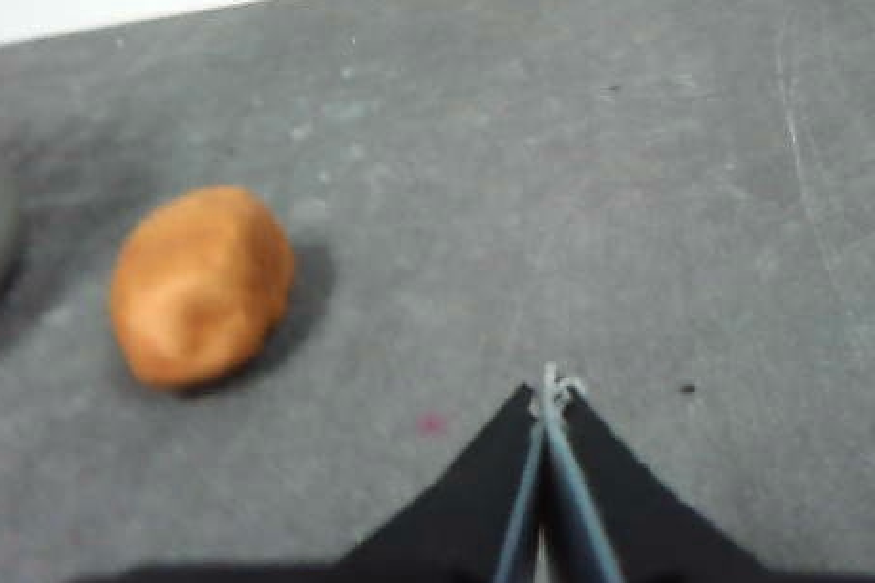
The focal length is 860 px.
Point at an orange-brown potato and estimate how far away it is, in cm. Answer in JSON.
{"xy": [201, 281], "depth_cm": 30.5}
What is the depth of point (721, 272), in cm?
34.1
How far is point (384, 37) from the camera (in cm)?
61.6
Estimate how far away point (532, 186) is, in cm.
41.7
